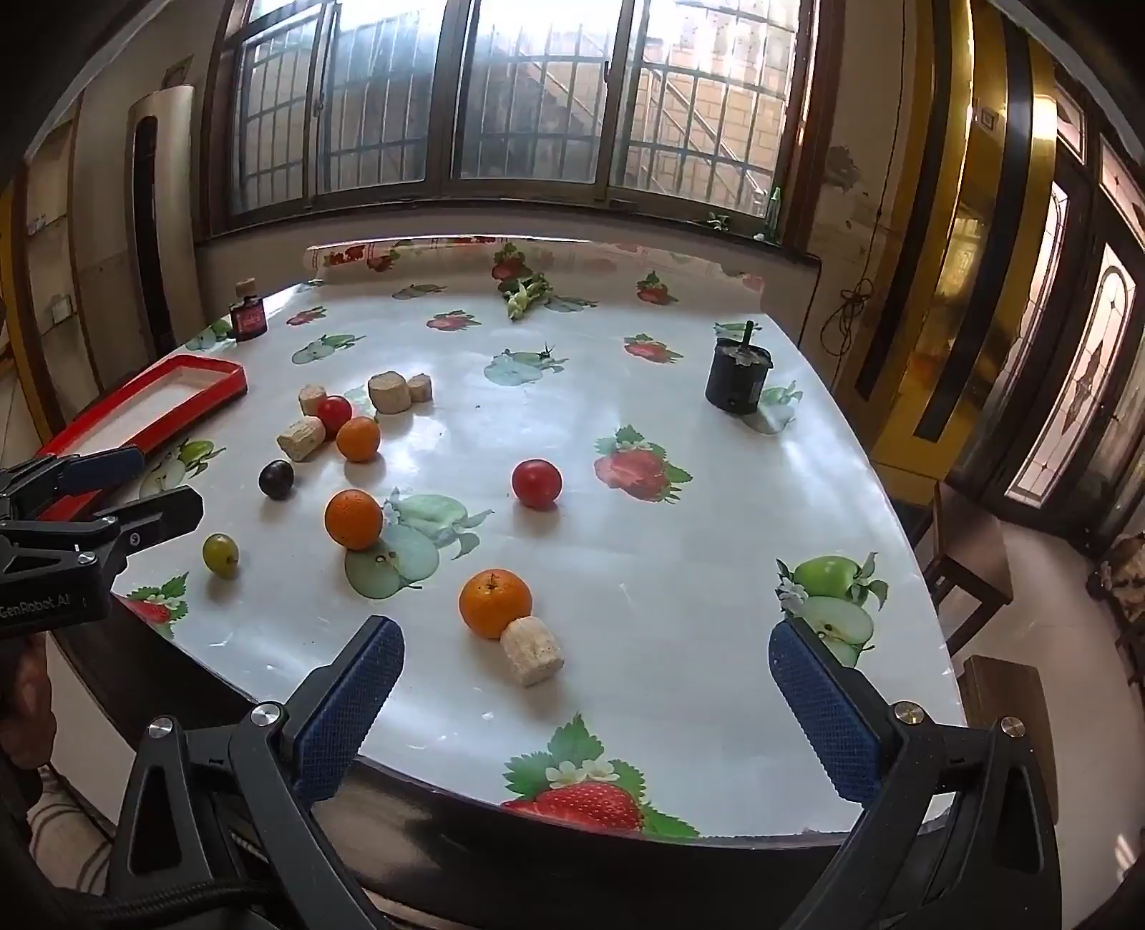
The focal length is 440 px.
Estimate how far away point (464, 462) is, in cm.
32.0
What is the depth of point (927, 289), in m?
0.914
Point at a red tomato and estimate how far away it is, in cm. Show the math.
Pixel: (534, 479)
Opposite edges: (512, 484), (562, 484)
Apparent span = 562 - 512 = 50 px
Physical span: about 3.3 cm
Depth = focal length * physical span / apparent span = 440 * 3.3 / 50 = 29.0 cm
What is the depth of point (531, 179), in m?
1.290
